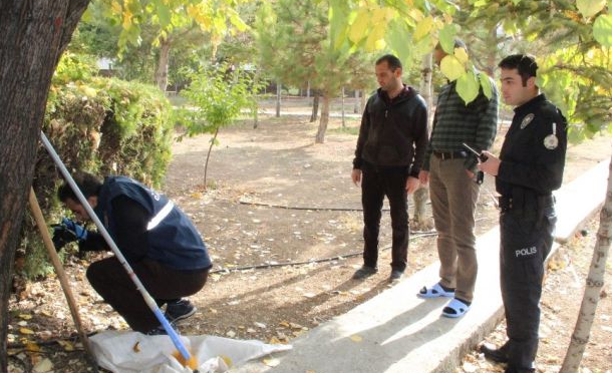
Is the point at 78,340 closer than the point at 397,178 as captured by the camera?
Yes

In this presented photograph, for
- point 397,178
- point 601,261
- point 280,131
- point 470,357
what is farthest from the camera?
point 280,131

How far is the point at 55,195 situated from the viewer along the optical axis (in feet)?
14.3

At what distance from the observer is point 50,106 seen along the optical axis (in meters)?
4.10

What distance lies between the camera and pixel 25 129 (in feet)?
8.67

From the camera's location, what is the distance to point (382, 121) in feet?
16.2

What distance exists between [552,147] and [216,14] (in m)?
3.95

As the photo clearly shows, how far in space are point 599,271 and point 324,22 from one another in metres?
13.9

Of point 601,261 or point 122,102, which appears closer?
point 601,261

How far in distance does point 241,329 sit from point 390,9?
2.58m

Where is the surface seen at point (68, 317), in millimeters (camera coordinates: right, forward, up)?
(-1603, 3946, -884)

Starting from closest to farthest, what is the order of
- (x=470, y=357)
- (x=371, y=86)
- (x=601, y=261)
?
(x=601, y=261), (x=470, y=357), (x=371, y=86)

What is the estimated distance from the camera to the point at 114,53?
22486 mm

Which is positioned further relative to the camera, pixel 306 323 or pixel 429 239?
pixel 429 239

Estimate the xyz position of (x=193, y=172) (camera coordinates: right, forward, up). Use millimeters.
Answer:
(-2200, 11448, 264)

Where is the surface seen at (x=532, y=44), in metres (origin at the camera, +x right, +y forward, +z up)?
(5.46, 14.43, 3.43)

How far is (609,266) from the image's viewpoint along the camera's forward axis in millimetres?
6467

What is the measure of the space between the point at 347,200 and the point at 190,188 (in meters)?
2.66

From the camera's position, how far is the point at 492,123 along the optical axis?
419 cm

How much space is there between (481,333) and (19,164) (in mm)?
3208

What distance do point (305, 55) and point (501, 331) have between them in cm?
1304

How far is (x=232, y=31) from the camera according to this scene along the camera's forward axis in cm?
668

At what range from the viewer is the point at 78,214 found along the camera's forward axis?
341cm
